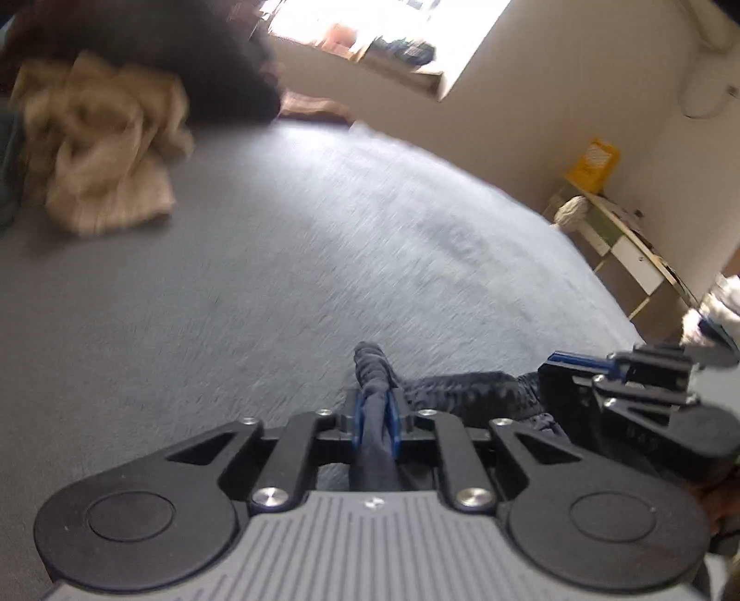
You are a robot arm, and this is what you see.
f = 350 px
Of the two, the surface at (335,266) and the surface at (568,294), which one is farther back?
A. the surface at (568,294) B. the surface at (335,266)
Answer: A
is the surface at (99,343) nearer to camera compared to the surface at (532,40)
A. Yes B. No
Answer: A
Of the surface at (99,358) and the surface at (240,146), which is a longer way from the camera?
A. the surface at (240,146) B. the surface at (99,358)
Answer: A
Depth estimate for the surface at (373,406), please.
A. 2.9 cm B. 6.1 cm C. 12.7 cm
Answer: C
